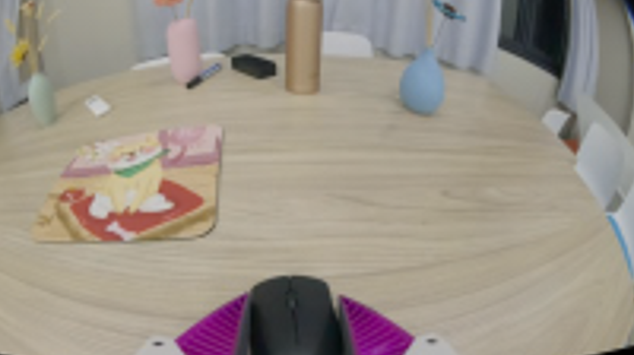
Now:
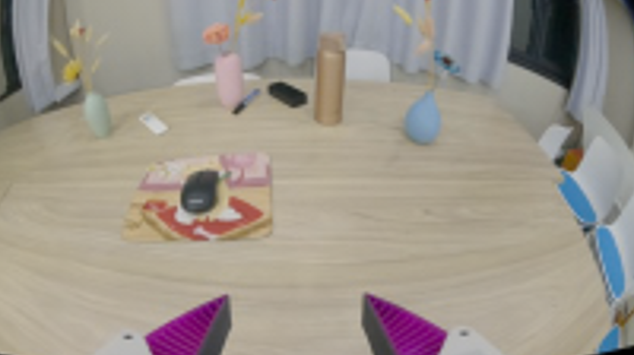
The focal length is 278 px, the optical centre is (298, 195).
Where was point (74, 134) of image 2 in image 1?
[24, 127]
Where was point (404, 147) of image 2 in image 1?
[401, 117]
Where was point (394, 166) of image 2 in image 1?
[393, 137]
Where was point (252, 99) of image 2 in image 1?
[211, 74]
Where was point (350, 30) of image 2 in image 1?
[328, 11]
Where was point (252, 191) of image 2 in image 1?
[193, 172]
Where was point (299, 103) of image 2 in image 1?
[267, 74]
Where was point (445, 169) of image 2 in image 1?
[456, 143]
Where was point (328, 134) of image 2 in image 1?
[302, 103]
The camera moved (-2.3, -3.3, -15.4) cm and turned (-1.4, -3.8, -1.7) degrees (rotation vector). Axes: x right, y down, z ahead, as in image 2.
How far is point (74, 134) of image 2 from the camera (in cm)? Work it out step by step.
In image 1: (24, 127)
Lens distortion: too large to triangulate
Estimated depth ≈ 64.1 cm
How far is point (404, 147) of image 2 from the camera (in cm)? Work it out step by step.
In image 1: (401, 117)
Lens distortion: too large to triangulate
Estimated depth ≈ 58.7 cm
